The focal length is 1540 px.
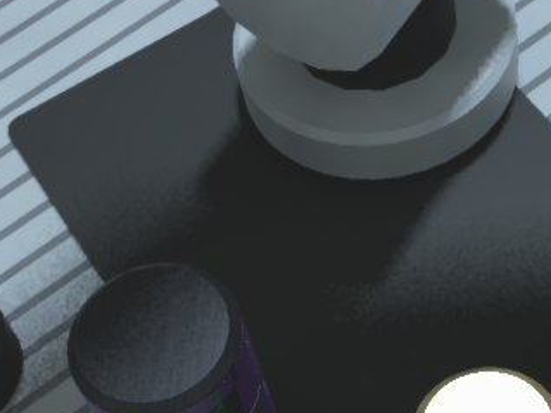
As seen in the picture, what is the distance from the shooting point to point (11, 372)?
0.703 metres

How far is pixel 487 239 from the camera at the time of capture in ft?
2.349

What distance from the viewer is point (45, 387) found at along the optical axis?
2.339 ft

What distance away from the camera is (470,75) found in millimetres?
728

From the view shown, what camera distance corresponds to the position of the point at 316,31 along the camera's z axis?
0.674 meters

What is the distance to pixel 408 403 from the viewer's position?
674mm
